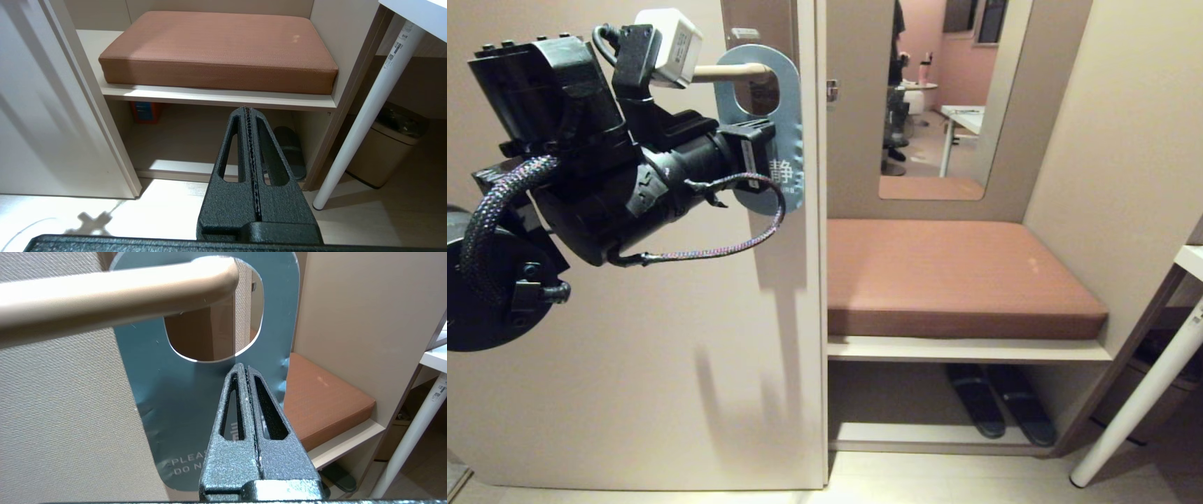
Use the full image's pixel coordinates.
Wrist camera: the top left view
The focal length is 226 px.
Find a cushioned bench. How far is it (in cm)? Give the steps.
Position in the image: (223, 45)
Edges: (110, 44), (331, 56)
Span in the image = sqrt((331 - 110)^2 + (56 - 44)^2) = 221 px
True span: about 65.8 cm
Distance = focal length * true span / span in the image = 226 * 65.8 / 221 = 67.3 cm
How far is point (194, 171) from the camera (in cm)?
90.3
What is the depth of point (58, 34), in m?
0.458
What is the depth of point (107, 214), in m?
0.807
